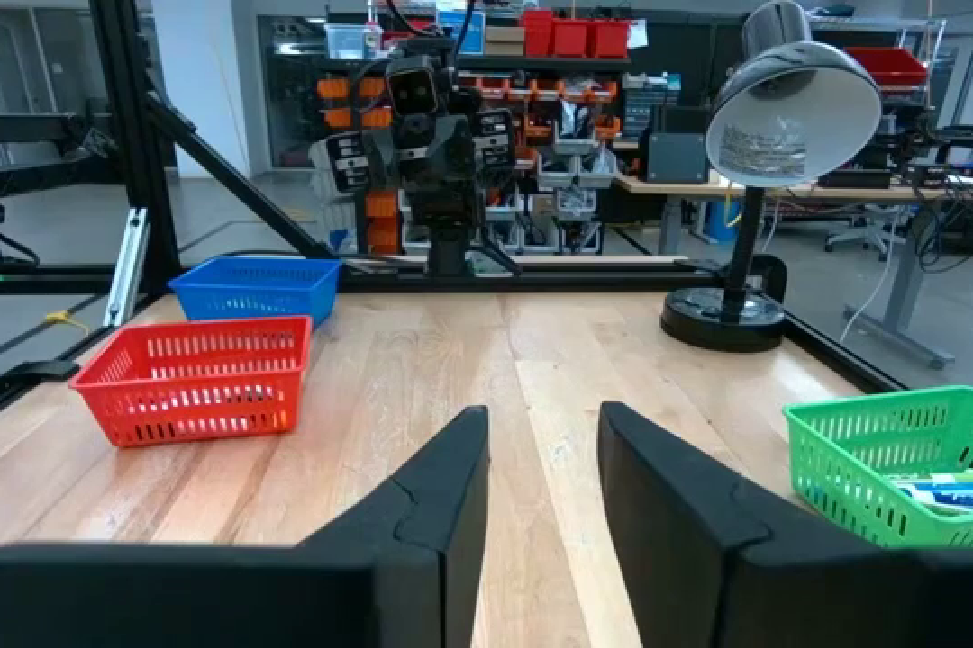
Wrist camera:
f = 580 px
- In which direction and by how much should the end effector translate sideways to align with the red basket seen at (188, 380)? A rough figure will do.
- 21 centimetres to the left, more or less.
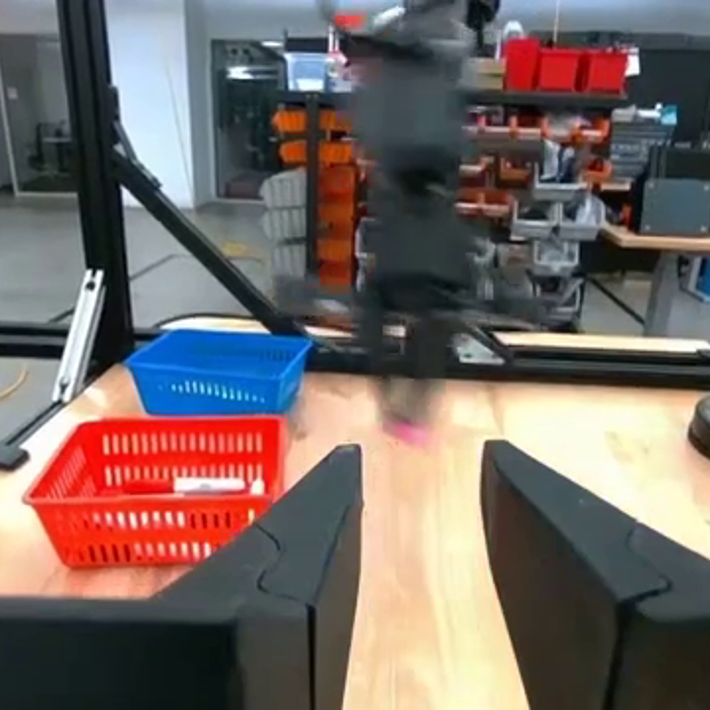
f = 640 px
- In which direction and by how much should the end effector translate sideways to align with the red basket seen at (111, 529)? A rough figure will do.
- 16 centimetres to the left, more or less.
